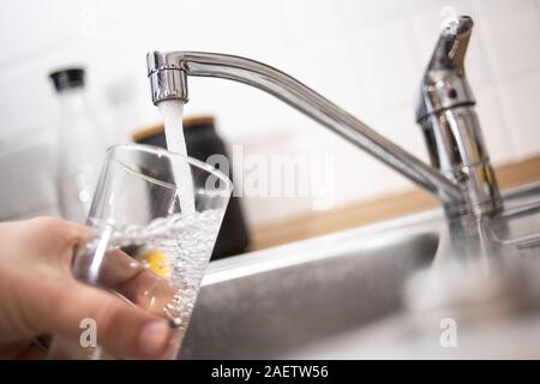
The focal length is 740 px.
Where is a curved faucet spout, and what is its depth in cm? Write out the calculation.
Location: (297, 97)
Edge pixels: (150, 52), (462, 193)
Size in pixels = sqrt((462 - 150)**2 + (193 - 52)**2) = 342 px
Real size ~ 24.3 cm
Depth = focal length * real size / size in pixels = 740 * 24.3 / 342 = 52.6 cm
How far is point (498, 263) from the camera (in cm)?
57.6
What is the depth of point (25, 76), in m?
0.789
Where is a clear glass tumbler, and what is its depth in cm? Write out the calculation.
Location: (150, 235)
Edge pixels: (102, 358), (181, 156)
Size in pixels = sqrt((181 - 102)**2 + (358 - 156)**2) = 217 px
Real size ~ 11.9 cm
Depth = focal length * real size / size in pixels = 740 * 11.9 / 217 = 40.6 cm
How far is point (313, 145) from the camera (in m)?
0.761
